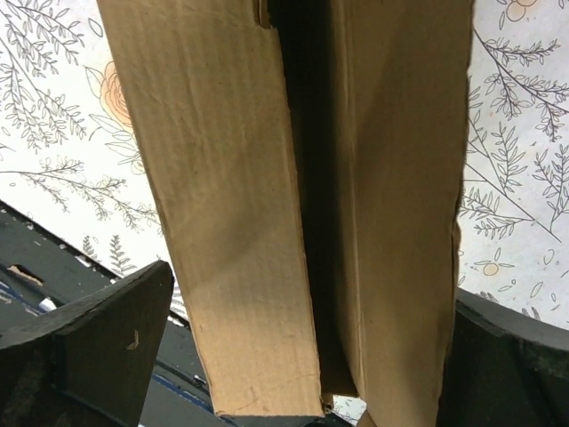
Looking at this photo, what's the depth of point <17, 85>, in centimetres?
20.5 cm
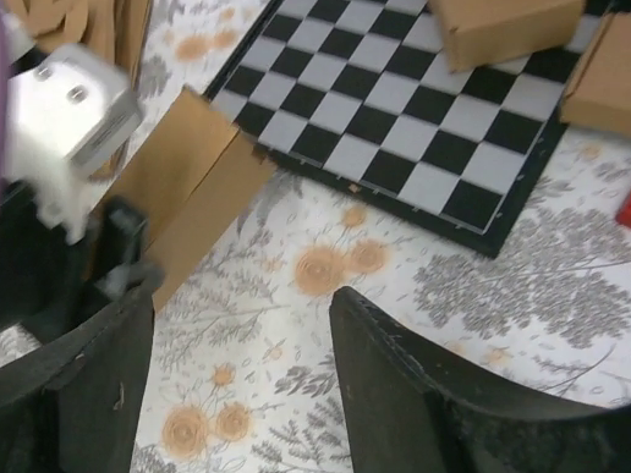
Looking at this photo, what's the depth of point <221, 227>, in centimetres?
36.0 cm
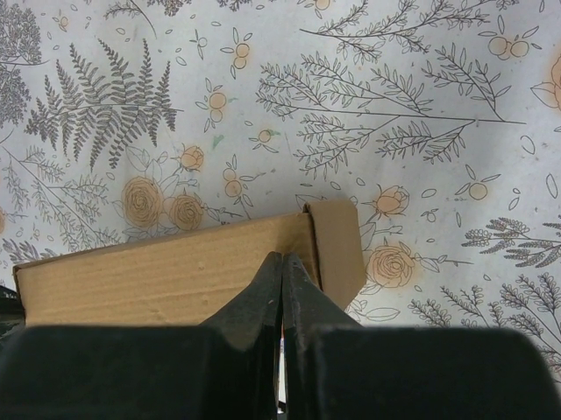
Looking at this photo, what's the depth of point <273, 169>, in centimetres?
25.0 cm
